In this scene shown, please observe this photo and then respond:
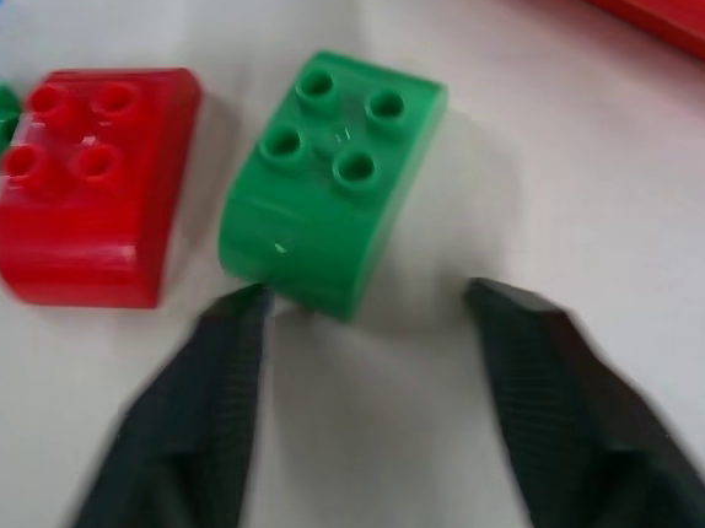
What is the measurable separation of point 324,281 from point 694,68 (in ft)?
0.363

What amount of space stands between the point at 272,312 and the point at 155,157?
0.137 feet

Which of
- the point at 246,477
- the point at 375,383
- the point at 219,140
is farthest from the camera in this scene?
the point at 219,140

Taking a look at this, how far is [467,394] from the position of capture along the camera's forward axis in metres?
0.098

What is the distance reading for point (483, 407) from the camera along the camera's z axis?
0.097 meters

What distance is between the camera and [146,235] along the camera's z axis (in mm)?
101

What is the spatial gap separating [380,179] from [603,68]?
7.7 cm

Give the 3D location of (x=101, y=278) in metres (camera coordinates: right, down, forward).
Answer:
(-0.051, 0.003, 0.099)

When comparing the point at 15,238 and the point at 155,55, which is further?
the point at 155,55

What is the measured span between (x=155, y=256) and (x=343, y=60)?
5.9 cm

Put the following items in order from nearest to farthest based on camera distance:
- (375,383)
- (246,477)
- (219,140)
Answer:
(246,477)
(375,383)
(219,140)

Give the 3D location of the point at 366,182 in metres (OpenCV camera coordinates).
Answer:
(0.003, -0.015, 0.088)

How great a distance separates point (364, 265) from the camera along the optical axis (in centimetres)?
9.2

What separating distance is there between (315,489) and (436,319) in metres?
0.042

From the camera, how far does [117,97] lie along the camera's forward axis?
106 millimetres

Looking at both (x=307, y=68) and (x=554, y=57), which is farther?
(x=554, y=57)

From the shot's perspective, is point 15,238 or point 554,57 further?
point 554,57

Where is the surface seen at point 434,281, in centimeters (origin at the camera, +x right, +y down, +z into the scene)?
(1.8, 0.4, 10.9)

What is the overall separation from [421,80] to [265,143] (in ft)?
0.115

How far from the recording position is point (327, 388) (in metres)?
0.101

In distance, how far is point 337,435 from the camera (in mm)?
98

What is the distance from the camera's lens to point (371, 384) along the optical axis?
3.98 inches

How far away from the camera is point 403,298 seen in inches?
4.24
